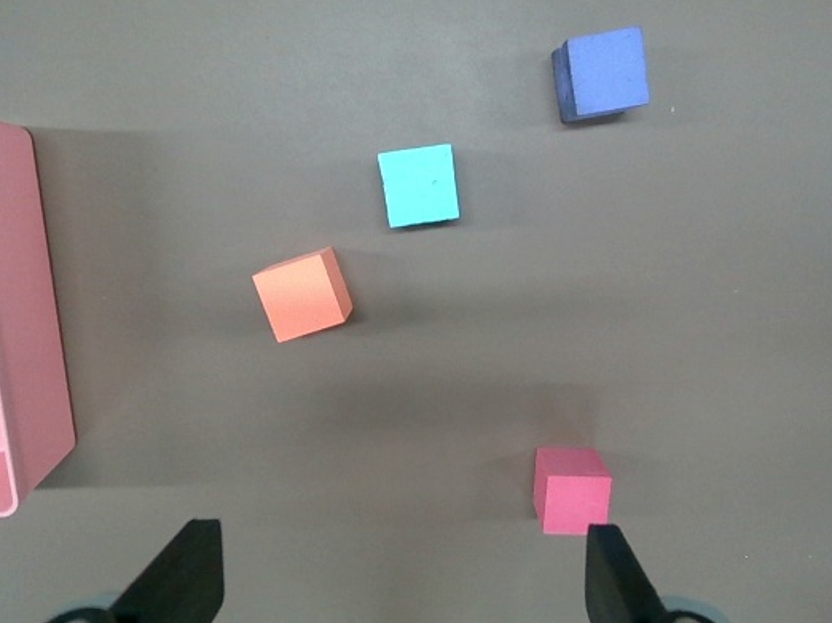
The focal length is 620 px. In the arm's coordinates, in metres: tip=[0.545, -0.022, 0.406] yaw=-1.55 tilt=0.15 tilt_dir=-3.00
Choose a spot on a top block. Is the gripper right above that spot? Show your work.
Top block: at (598, 66)
Spot straight below the gripper: (426, 266)
Gap right in the picture ≈ 0.138 m
Gap up in the picture ≈ 0.164 m
Picture right, in the arm's axes = (cos(yaw), sin(yaw)) = (cos(-1.55), sin(-1.55)) = (0.021, -1.000)
Picture up, in the arm's axes = (-sin(yaw), cos(yaw)) = (1.000, 0.021)
Move = gap right × picture right + gap up × picture up = 0.138 × (0.021, -1.000) + 0.164 × (1.000, 0.021) = (0.167, -0.135) m
Goal = tip + move = (0.545, -0.022) + (0.167, -0.135) = (0.712, -0.157) m
Distance to move = √(0.167² + (-0.135)²) = 0.215 m
Lined up (within 0.02 m)? 0.215 ≥ 0.02, so no
